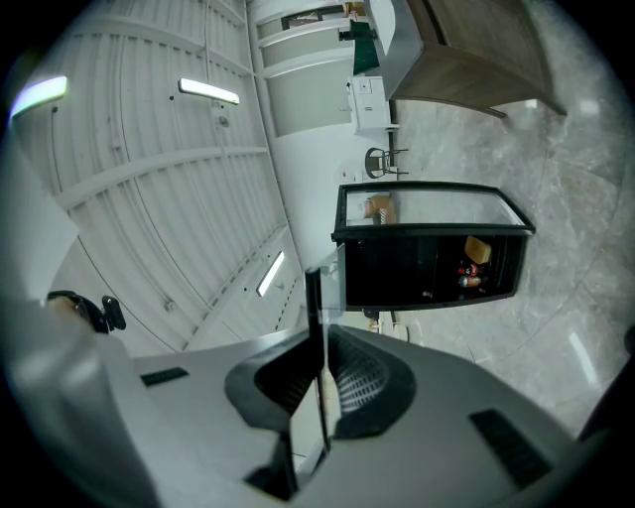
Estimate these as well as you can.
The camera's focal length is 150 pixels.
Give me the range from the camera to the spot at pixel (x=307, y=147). 275.7 centimetres
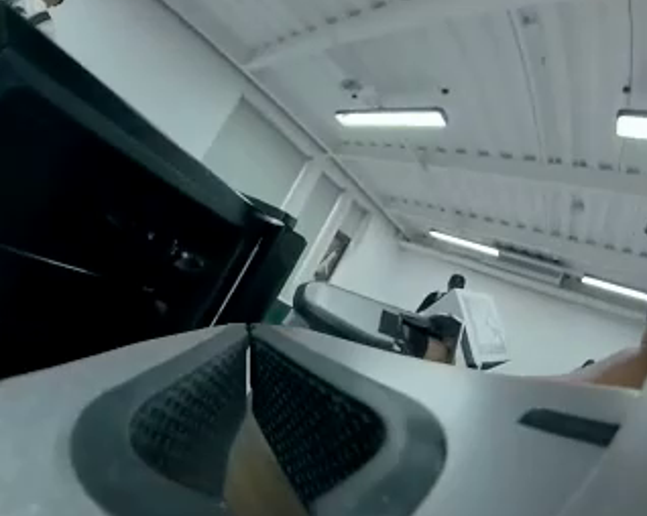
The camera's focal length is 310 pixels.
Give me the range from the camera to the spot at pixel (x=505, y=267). 477.5 centimetres
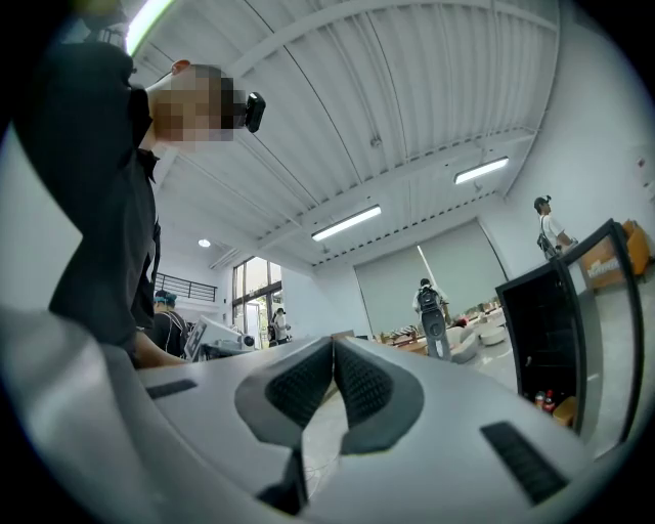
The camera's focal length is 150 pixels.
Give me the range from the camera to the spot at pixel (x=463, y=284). 283.1 centimetres
